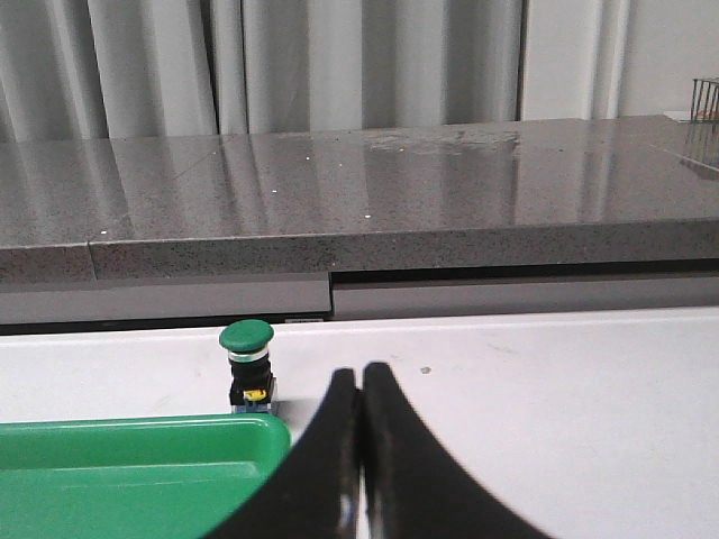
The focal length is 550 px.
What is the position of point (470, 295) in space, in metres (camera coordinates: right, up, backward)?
(0.116, -0.040, -0.561)

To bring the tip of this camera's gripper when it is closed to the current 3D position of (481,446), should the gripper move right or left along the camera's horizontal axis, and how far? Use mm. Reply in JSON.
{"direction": "right", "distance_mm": 85}

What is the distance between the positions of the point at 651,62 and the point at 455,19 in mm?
386

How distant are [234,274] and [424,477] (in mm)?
487

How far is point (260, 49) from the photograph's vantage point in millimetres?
1065

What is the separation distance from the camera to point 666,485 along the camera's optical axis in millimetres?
350

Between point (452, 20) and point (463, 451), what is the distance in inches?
35.51

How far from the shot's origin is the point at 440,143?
94.2 centimetres

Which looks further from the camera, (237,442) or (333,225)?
(333,225)

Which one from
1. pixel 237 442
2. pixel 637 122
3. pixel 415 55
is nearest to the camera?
pixel 237 442

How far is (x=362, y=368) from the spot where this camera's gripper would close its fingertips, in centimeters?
34.7

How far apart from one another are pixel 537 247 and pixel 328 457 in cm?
48.2

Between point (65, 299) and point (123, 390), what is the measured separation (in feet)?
0.483

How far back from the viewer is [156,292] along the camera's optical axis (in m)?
0.558

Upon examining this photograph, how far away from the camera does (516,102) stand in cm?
111.9

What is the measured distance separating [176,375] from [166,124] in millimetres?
780

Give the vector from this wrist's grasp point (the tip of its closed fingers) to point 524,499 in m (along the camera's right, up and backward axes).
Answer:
(0.101, -0.119, -0.229)

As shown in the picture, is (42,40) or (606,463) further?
(42,40)

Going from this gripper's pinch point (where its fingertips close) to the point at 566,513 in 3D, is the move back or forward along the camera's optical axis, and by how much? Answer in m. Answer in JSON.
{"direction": "forward", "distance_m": 0.218}

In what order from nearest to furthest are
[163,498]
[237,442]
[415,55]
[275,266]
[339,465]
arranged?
1. [339,465]
2. [163,498]
3. [237,442]
4. [275,266]
5. [415,55]

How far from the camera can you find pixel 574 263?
0.535 meters

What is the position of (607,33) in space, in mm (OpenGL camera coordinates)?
(473, 421, -1051)

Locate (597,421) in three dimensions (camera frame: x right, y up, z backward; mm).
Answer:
(177, -121, -409)

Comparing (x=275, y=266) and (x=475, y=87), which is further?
(x=475, y=87)

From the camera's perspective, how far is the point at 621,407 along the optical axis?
16.64 inches

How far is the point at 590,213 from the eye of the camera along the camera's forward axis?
549 mm

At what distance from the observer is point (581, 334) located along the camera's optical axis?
52.3cm
